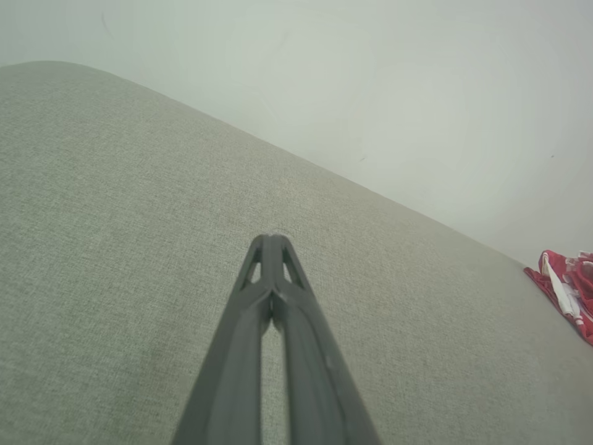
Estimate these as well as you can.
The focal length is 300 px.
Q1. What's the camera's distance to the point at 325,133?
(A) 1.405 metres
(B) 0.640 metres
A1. (B)

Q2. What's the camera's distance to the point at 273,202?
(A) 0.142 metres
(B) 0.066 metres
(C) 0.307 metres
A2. (C)

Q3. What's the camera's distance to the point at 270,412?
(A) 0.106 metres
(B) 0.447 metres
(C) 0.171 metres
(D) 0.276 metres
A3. (C)

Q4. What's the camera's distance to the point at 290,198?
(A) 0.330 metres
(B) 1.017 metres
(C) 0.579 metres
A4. (A)

